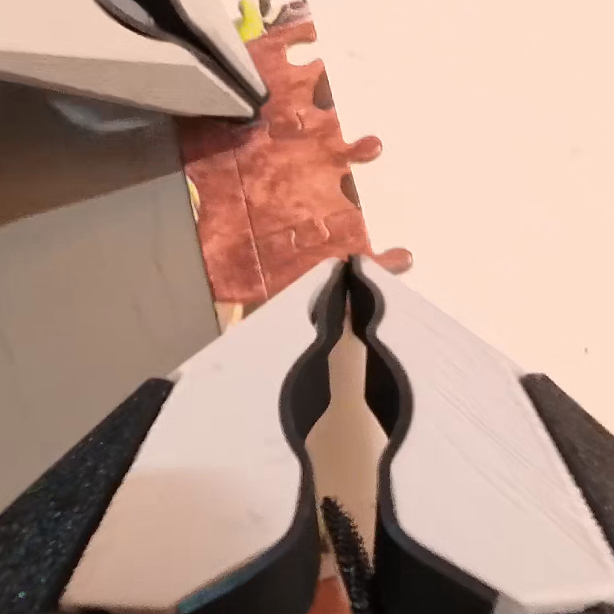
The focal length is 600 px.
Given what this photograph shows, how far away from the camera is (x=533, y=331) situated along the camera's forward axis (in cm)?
15.5

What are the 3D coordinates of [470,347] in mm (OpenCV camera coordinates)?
(29, 7, 101)

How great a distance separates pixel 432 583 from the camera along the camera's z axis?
0.066m

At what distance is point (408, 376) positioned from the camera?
0.310 ft

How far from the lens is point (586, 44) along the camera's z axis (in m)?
0.164

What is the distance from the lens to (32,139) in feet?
0.633

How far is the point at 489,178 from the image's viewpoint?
0.537 ft

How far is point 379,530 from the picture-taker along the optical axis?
0.073 meters

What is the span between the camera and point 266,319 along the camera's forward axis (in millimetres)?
110

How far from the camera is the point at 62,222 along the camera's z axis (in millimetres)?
187
